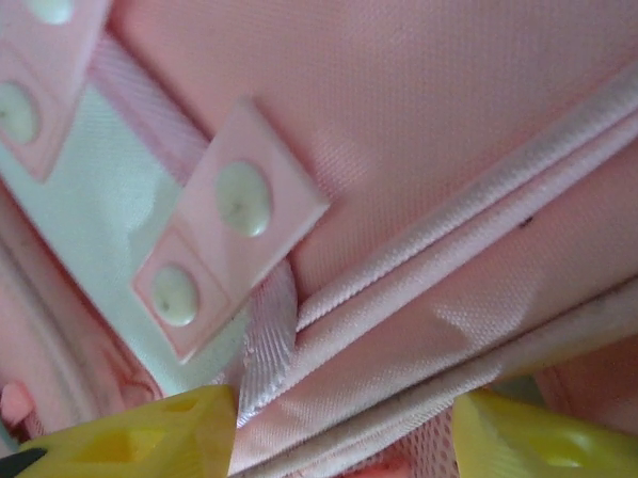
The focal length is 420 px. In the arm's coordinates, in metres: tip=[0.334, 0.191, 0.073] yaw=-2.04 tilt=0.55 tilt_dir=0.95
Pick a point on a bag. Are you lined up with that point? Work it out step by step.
Bag: at (481, 128)
Going straight down, the gripper lands at: (345, 406)
Offset right in the image ≈ 0.019 m
Offset up in the image ≈ 0.060 m
Image right, in the arm's axes = (cos(yaw), sin(yaw)) = (cos(-2.04), sin(-2.04)) = (-0.452, -0.892)
Image up, in the arm's axes = (-sin(yaw), cos(yaw)) = (0.892, -0.452)
Move = offset right × image right + offset up × image up = 0.019 × (-0.452, -0.892) + 0.060 × (0.892, -0.452) = (0.045, -0.044) m
Goal = tip + move = (0.334, 0.191) + (0.045, -0.044) = (0.379, 0.147) m
Distance to move = √(0.045² + (-0.044)²) = 0.063 m
Lined up (within 0.02 m)? 0.063 ≥ 0.02, so no
